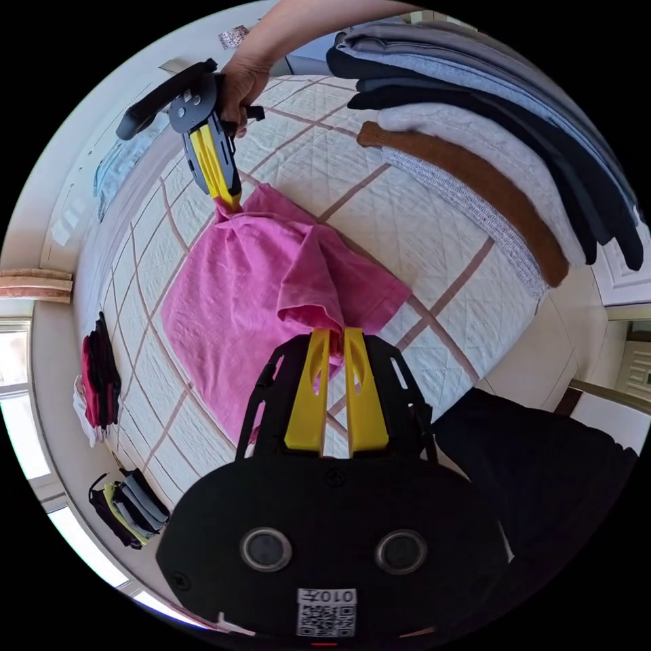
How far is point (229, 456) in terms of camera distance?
0.392m

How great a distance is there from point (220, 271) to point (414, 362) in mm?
419

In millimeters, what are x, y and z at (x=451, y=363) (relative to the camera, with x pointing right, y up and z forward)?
(228, -57, 305)

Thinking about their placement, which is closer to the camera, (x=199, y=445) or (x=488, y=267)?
(x=488, y=267)

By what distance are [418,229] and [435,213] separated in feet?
0.190

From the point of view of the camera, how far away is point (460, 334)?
29.7cm

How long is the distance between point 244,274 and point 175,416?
49.1 cm

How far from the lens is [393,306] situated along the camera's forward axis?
303 mm

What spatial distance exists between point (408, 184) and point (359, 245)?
0.189 metres

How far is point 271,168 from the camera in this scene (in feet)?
1.183

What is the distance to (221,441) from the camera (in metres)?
0.395

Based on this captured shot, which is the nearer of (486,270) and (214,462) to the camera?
(486,270)

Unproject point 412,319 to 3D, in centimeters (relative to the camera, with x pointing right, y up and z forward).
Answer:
(14.6, 2.2, 31.2)

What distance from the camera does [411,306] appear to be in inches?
12.27

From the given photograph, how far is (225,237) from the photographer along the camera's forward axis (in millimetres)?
331

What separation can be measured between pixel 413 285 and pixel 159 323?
68.4 cm

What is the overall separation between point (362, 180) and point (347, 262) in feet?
0.682

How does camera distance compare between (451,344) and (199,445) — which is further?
(199,445)

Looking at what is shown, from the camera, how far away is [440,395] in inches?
12.40

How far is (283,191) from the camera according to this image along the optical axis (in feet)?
1.167

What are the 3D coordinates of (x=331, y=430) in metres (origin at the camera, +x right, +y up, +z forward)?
(0.006, -0.196, 0.349)
